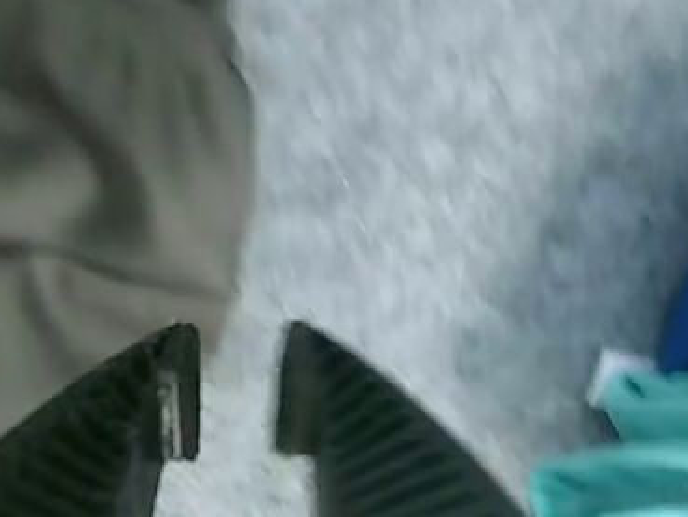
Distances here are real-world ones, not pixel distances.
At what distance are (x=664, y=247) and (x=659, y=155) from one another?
0.022m

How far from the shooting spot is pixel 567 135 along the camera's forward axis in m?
0.183

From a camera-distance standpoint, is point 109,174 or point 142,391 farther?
point 109,174

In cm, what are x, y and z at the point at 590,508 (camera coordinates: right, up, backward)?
(4.9, -5.0, -18.2)

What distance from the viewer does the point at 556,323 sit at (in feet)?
0.662

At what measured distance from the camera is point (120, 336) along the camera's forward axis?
0.190m

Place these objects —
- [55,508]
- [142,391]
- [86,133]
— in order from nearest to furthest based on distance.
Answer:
[55,508] → [142,391] → [86,133]

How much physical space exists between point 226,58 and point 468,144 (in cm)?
5.4

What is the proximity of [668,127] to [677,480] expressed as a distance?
7.1cm

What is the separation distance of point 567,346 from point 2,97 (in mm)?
137

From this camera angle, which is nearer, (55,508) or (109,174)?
(55,508)

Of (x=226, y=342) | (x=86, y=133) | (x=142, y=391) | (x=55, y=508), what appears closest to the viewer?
(x=55, y=508)

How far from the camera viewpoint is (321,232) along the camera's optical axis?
0.607 feet

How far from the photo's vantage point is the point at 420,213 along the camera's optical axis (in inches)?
7.32

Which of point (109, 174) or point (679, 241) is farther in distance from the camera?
point (679, 241)

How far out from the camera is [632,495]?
0.177 meters

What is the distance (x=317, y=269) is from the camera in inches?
7.42

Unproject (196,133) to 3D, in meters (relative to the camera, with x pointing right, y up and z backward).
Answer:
(-0.030, 0.026, -0.173)

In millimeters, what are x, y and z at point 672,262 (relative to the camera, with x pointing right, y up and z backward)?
(73, 0, -198)

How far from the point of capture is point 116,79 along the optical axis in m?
0.167

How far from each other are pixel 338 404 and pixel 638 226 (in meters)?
0.110

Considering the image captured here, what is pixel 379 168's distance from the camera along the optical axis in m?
0.180

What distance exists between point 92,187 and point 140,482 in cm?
8.7
